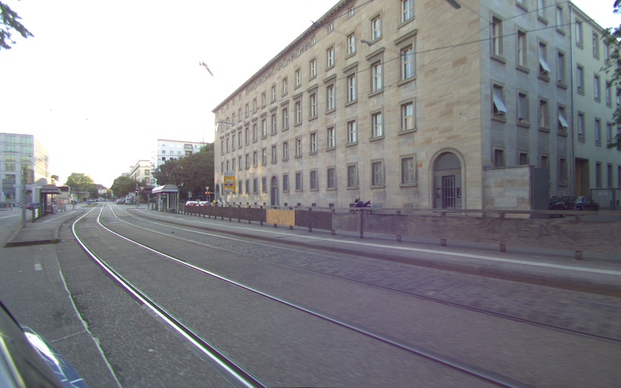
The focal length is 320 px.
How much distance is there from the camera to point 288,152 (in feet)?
136

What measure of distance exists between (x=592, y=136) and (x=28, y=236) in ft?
140

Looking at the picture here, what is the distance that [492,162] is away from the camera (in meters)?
20.9

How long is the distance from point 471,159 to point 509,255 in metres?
15.1

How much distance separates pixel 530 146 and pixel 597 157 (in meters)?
13.4

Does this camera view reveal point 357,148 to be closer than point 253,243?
No

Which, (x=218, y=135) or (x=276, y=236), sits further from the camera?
(x=218, y=135)

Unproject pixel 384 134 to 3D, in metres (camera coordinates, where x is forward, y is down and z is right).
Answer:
(27.25, -4.83, 6.66)

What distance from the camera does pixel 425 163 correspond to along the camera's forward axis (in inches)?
933

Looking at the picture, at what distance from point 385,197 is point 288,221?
14.8m

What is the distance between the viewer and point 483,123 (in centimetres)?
2042

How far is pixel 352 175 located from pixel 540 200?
15.4 meters

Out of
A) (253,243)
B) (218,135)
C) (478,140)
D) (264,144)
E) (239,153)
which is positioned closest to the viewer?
(253,243)

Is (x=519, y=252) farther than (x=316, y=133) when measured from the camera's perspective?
No

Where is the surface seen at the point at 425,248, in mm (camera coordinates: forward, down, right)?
(8394, 1415, 3115)

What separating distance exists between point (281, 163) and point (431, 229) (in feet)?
116

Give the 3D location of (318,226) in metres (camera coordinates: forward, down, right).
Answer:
(12.63, 1.28, 0.49)

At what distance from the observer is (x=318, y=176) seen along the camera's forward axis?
117ft

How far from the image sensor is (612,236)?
6.24 m

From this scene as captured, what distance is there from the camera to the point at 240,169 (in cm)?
5714

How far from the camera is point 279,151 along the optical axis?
143ft

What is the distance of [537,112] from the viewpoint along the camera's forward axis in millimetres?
24367

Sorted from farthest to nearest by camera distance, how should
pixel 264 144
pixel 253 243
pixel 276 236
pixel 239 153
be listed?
pixel 239 153, pixel 264 144, pixel 276 236, pixel 253 243
